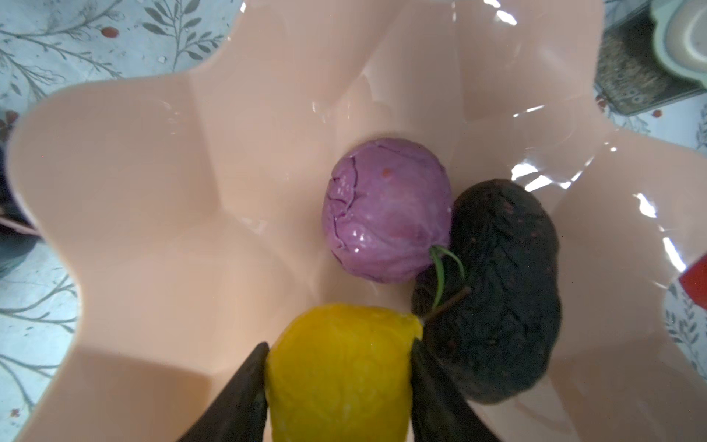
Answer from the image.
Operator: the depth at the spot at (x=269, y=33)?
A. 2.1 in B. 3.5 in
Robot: B.
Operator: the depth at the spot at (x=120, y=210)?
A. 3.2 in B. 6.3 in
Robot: A.
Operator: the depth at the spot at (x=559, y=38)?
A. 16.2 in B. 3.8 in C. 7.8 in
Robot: B.
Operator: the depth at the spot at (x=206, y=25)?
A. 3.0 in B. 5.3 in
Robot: B.
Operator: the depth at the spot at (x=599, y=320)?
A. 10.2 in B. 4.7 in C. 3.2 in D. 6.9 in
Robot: B.
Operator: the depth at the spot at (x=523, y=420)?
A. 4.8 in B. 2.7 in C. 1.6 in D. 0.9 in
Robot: A.
